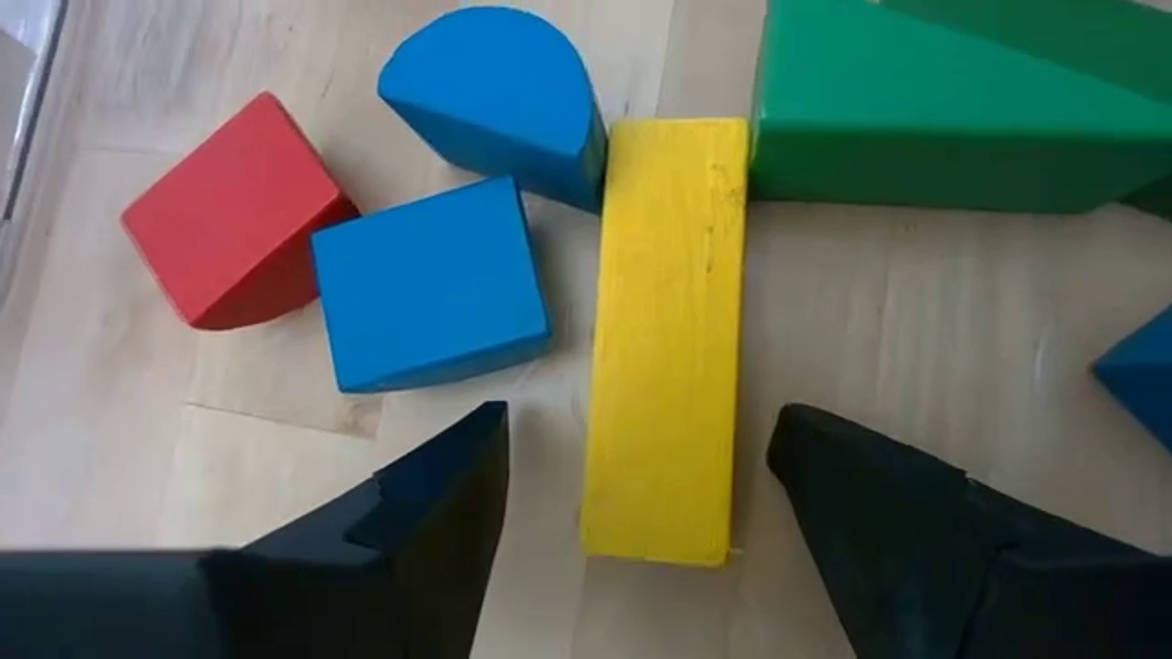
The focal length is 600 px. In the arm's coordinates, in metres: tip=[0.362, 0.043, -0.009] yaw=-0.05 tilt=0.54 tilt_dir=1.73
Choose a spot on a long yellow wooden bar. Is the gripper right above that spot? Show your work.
Long yellow wooden bar: at (669, 339)
Where the gripper would land: (645, 438)
Gap right in the picture ≈ 0.005 m
Gap up in the picture ≈ 0.015 m
Picture right, in the arm's axes = (cos(yaw), sin(yaw)) = (cos(-0.05), sin(-0.05)) = (0.999, -0.050)
Picture up, in the arm's axes = (-sin(yaw), cos(yaw)) = (0.050, 0.999)
Move = gap right · picture right + gap up · picture up = 0.005 · (0.999, -0.050) + 0.015 · (0.050, 0.999) = (0.006, 0.015) m
New position = tip + move = (0.362, 0.043) + (0.006, 0.015) = (0.368, 0.058) m
Length of the move = √(0.006² + 0.015²) = 0.016 m
Lined up (within 0.02 m)? 0.016 < 0.02, so yes
